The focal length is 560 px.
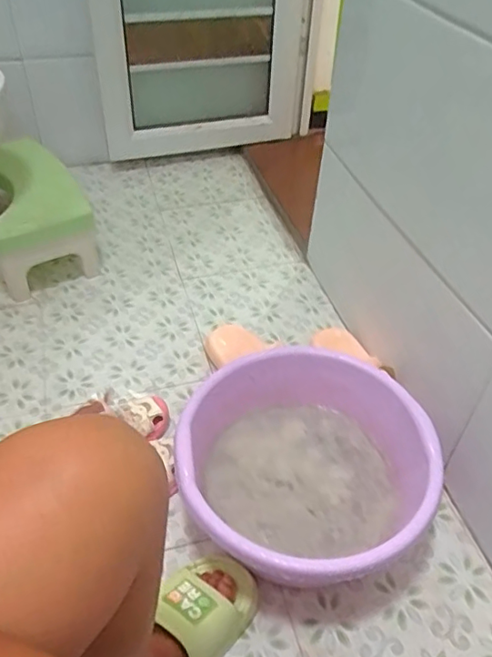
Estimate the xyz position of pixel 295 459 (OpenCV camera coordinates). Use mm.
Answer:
(75, 200, 860)

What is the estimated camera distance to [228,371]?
860 millimetres

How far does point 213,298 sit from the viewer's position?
4.044 ft

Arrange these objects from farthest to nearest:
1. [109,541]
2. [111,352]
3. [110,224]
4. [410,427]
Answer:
1. [110,224]
2. [111,352]
3. [410,427]
4. [109,541]

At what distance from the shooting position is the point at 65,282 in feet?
4.206

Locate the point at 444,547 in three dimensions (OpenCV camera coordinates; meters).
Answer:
(0.288, 0.318, 0.824)

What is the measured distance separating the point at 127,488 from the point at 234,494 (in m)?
0.487

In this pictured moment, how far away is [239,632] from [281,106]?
141.7cm

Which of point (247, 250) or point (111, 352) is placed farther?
point (247, 250)

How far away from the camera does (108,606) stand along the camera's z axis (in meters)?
0.361

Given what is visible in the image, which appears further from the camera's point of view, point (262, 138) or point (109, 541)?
point (262, 138)

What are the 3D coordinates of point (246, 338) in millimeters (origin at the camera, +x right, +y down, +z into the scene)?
(0, 20, 1106)

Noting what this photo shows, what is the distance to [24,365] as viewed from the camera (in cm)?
111.5

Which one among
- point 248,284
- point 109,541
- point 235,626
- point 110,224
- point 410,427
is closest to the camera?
point 109,541

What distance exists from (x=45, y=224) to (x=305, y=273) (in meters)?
0.578

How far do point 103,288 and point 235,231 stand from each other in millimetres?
359

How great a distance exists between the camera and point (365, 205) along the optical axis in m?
1.204

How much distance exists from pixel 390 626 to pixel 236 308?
2.208 ft

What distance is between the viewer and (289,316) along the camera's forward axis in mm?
1193

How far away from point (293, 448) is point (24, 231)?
0.712 meters

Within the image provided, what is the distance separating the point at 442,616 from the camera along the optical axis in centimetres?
77.0

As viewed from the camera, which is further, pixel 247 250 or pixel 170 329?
pixel 247 250

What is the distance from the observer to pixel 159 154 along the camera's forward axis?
1.604 m
